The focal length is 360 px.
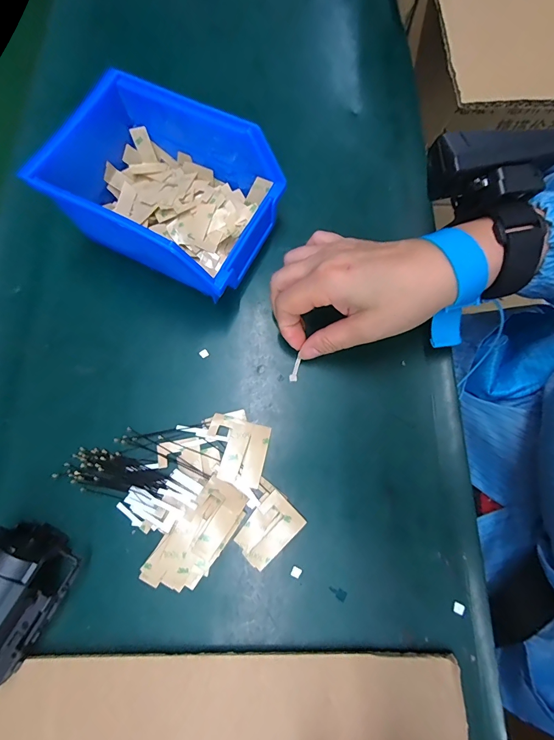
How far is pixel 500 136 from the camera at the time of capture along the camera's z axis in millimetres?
208

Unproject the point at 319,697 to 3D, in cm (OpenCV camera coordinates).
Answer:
(2.4, 18.6, 20.4)

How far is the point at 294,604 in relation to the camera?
223 mm

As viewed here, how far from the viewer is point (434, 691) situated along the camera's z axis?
0.671 feet

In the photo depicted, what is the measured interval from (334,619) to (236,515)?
86 millimetres

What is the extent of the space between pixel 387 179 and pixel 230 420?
242mm

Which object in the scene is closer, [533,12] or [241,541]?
[241,541]

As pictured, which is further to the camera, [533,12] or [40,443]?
[533,12]

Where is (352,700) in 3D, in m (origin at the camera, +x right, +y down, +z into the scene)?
(0.043, 0.188, 0.204)

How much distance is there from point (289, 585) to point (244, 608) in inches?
1.20

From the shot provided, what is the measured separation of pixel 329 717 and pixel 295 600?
0.197 feet

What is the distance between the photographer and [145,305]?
0.911ft

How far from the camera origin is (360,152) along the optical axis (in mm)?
315

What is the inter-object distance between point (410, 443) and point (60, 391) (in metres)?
0.254

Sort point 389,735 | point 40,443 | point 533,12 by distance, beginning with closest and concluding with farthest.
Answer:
point 389,735 → point 40,443 → point 533,12

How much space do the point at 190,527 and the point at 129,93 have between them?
30.1 cm

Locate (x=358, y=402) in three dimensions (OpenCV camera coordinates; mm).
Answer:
(59, 24, 261)

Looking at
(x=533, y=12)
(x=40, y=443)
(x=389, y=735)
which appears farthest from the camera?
(x=533, y=12)

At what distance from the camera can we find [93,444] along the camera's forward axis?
247 mm

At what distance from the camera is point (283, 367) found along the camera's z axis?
0.266 m

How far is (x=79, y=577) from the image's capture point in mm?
222

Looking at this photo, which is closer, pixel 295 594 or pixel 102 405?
pixel 295 594

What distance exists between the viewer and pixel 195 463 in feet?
0.801
